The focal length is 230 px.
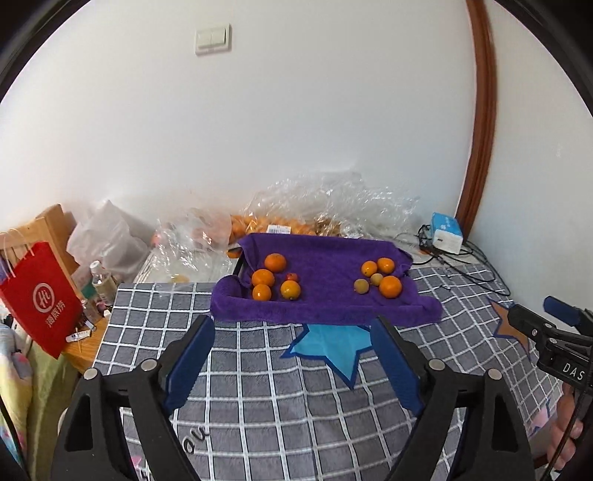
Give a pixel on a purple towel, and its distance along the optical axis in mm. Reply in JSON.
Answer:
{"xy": [326, 296], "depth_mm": 395}

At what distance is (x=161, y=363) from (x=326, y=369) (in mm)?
263

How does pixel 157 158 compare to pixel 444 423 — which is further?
pixel 157 158

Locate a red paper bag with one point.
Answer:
[41, 296]

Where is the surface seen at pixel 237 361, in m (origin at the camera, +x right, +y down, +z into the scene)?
(-0.078, 0.146, 0.289)

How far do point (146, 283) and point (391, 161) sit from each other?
0.670 metres

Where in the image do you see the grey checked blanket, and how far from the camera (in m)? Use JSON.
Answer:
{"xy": [282, 400], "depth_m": 0.245}

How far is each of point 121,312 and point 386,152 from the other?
0.725 m

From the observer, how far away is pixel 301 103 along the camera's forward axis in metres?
0.462

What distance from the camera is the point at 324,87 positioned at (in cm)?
43.9

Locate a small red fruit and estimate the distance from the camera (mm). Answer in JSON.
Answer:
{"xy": [292, 276], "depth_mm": 409}

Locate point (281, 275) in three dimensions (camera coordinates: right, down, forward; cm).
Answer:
(-2.2, 3.6, 43.6)

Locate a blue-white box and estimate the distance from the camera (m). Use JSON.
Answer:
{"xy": [447, 233], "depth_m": 0.514}

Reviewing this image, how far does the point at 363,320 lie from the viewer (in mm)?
342

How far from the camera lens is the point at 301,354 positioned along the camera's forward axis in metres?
0.304

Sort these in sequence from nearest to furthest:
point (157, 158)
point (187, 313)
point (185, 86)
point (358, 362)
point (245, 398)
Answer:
point (245, 398)
point (358, 362)
point (187, 313)
point (185, 86)
point (157, 158)

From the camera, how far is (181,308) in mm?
358

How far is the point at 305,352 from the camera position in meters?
0.309

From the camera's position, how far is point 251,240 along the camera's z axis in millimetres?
485

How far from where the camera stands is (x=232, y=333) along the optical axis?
1.078 ft

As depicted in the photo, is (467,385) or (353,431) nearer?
(467,385)

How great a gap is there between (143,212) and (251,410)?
62.5 cm
